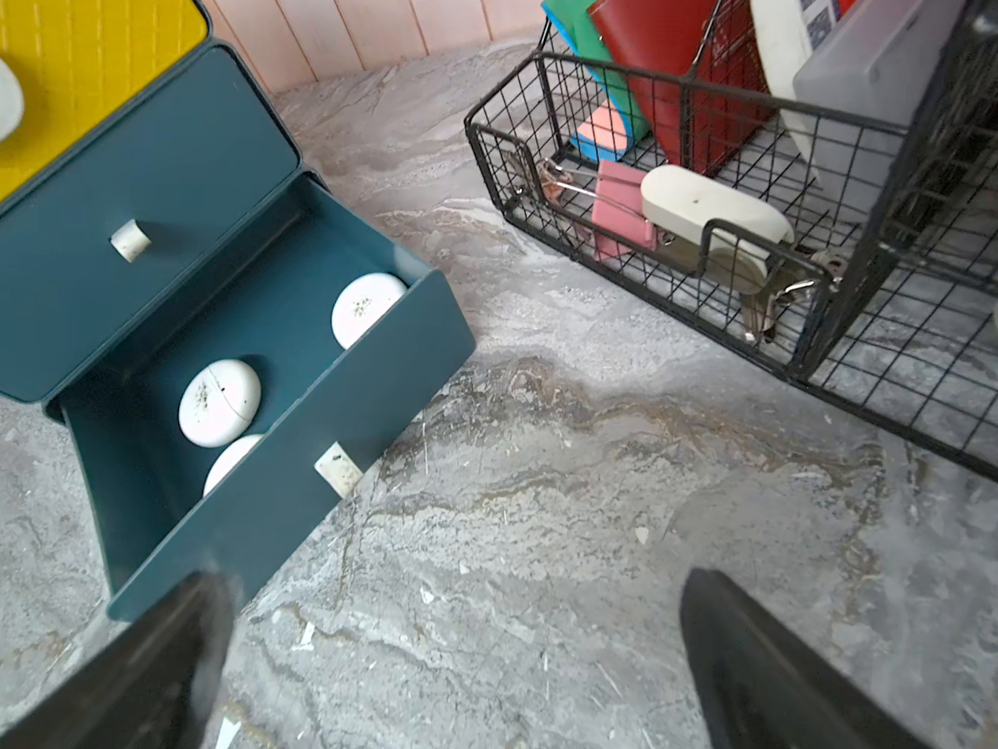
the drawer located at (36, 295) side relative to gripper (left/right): left
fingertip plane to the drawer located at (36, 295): 14.5 centimetres
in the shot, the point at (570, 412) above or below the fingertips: above
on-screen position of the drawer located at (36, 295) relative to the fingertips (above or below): above
